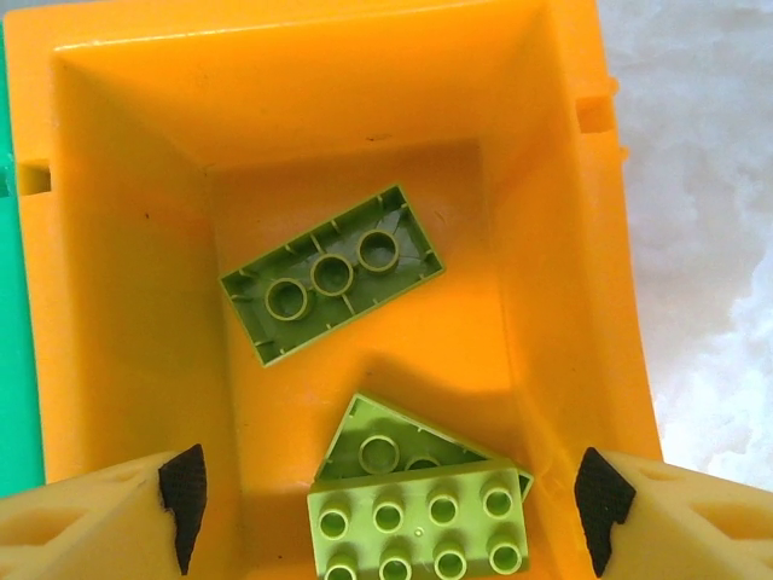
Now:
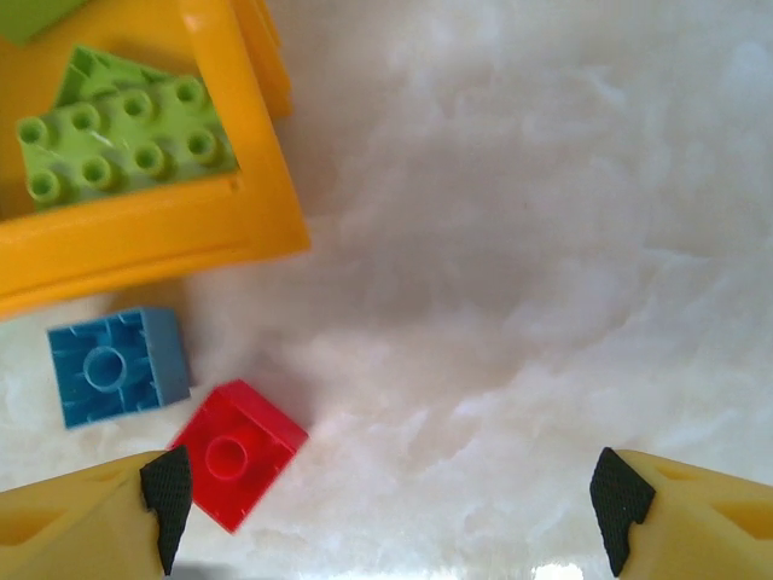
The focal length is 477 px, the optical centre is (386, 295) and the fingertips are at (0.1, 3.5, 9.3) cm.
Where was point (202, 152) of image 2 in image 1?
[506, 569]
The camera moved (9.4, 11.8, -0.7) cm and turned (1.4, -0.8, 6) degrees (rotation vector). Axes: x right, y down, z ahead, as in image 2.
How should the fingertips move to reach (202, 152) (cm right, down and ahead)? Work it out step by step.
Match in image 1: (506, 569)
Lens distortion: small
Without the rotation = (506, 569) rotated by (-1.4, 0.8, -6) degrees = (544, 571)
Disparity in y = 571 - 152 = 419 px
Pixels from centre = 571 - 295 = 276 px
Depth = (focal length × move down - pixels from centre × move ahead) / disparity = (477 × 11.8 - 276 × (-0.7)) / 419 = (5628.6 - (-193.2)) / 419 = 5821.8 / 419 = 13.9 cm
Right of the camera = (x - centre x) × depth / focal length = (202 - 386) × 13.9 / 477 = -5.4 cm
Down from the camera = (y - centre y) × depth / focal length = (152 - 295) × 13.9 / 477 = -4.2 cm
Offset = (right, down, depth) - fingertips = (-5.4, -4.2, 13.9) - (0.1, 3.5, 9.3) = (-5.5, -7.7, 4.6) cm
Would the fingertips close on that exact spot? no
